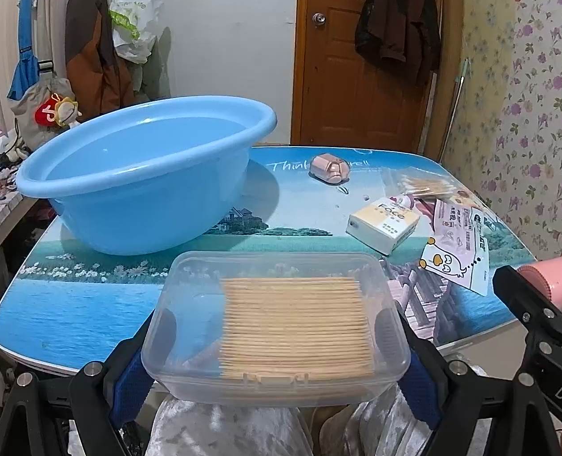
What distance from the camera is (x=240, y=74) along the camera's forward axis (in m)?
1.307

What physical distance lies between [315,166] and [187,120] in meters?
0.159

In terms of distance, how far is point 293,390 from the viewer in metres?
0.070

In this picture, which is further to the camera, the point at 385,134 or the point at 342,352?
the point at 385,134

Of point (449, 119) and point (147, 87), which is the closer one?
point (147, 87)

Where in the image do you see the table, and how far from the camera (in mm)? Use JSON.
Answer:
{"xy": [98, 312], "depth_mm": 151}

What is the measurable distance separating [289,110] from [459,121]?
3.270 feet

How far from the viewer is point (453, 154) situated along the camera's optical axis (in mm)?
1336

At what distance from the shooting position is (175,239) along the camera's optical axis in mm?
196

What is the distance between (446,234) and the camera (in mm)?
220

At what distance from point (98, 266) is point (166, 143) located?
17.2 centimetres

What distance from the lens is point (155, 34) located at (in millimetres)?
858

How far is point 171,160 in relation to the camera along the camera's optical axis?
0.425 feet

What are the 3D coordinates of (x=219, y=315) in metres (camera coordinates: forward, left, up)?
(0.088, 0.021, -0.030)

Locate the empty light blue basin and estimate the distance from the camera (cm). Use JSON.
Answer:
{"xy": [143, 170], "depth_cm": 12.4}

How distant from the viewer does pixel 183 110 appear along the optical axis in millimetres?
292

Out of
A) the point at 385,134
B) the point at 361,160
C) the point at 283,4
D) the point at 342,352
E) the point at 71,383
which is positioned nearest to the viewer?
the point at 71,383

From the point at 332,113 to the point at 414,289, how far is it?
4.882ft

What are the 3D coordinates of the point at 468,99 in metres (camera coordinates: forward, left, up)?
(1.113, -1.022, 0.705)
